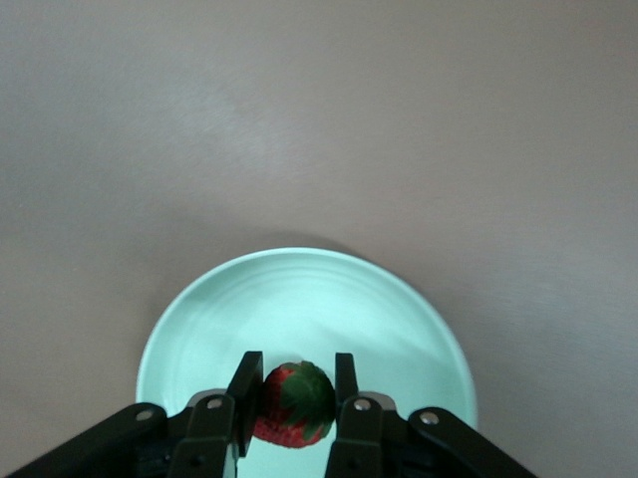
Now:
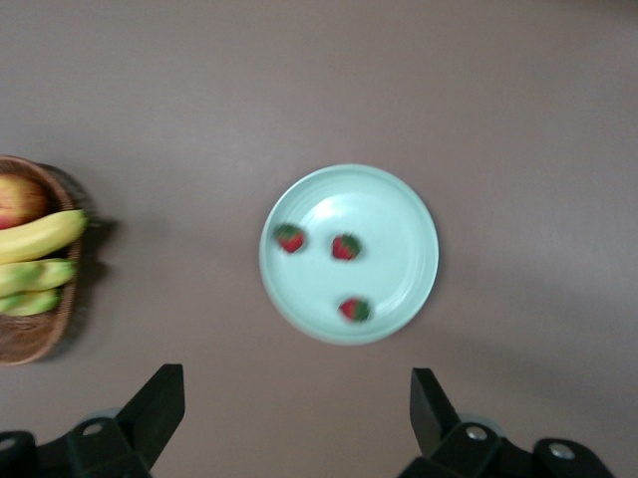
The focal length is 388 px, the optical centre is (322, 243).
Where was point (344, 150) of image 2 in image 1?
[339, 213]
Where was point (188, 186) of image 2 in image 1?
[37, 204]
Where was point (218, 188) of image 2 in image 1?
[93, 222]
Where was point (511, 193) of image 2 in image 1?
[617, 364]
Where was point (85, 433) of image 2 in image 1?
on the gripper
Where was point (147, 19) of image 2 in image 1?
out of view
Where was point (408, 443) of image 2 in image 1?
out of view
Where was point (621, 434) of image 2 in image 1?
out of view
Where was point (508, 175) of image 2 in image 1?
[621, 332]
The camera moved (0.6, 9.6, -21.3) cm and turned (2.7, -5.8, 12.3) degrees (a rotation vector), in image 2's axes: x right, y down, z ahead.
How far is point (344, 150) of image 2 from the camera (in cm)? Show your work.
Same point in image 1: (339, 213)
Lens distortion: small
Without the rotation = (339, 213) rotated by (-2.7, 5.8, -12.3) degrees = (373, 224)
Disparity in y = 224 − 150 = 74 px
Pixels from centre = 224 − 243 = -19 px
Depth = (focal length × move down − pixels from centre × move ahead) / disparity = (388 × 9.6 − (-19) × (-21.3)) / 74 = (3724.8 − 404.7) / 74 = 3320.1 / 74 = 44.9 cm
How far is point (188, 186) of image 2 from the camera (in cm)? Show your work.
Same point in image 1: (37, 204)
Lens distortion: small
Without the rotation = (37, 204) rotated by (-2.7, 5.8, -12.3) degrees = (94, 278)
Disparity in x = 94 − 188 = -94 px
Pixels from centre = 94 − 322 = -228 px
Depth = (focal length × move right − pixels from centre × move ahead) / disparity = (388 × 0.6 − (-228) × (-21.3)) / (-94) = (232.8 − 4856.4) / (-94) = -4623.6 / (-94) = 49.2 cm
